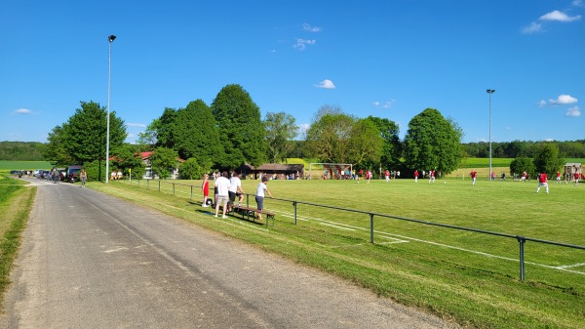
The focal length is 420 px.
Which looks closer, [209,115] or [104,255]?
[104,255]

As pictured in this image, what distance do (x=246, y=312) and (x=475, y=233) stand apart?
35.6 feet

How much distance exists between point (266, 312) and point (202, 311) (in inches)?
33.8

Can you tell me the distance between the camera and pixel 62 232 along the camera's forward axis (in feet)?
40.2

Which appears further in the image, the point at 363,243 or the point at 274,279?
the point at 363,243

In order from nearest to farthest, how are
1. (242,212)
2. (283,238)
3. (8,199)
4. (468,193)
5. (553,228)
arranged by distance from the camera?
(283,238) < (553,228) < (242,212) < (8,199) < (468,193)

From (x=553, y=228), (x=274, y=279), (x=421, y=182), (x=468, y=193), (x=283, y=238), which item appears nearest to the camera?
(x=274, y=279)

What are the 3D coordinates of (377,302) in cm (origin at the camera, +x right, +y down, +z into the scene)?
(123, 198, 602)

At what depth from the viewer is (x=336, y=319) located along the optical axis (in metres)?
5.34

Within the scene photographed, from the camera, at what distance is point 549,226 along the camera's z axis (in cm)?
1523

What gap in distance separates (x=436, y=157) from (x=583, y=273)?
73865 millimetres

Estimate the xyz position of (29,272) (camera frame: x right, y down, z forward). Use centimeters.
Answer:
(-479, 197, 763)

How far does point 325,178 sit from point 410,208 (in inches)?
2111

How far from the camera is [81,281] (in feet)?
23.1

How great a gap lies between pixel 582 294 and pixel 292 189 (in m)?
30.1

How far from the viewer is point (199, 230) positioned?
1255cm

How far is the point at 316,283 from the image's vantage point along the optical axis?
22.9 ft

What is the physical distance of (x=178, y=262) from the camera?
27.6 feet

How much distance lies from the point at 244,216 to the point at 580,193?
28.1 meters

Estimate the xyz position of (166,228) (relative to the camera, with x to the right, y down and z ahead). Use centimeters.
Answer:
(-387, 197, 1284)

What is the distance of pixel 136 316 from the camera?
17.7 ft

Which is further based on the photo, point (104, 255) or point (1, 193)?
point (1, 193)

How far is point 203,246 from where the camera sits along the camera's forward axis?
33.1 ft
